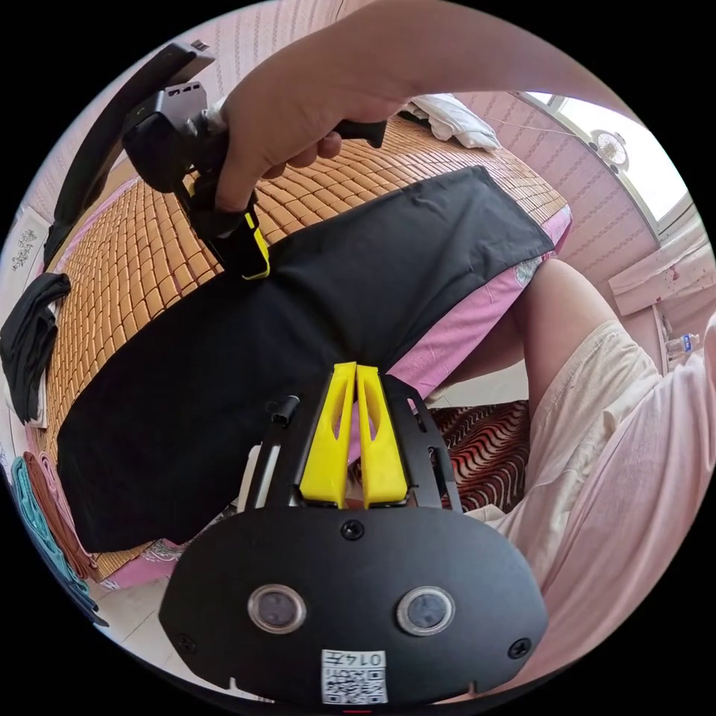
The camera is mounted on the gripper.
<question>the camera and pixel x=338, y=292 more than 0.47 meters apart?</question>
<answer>No</answer>
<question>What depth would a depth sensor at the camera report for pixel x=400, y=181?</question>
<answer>Maybe 0.290 meters.</answer>
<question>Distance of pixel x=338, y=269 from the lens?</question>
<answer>Depth: 0.218 meters.</answer>
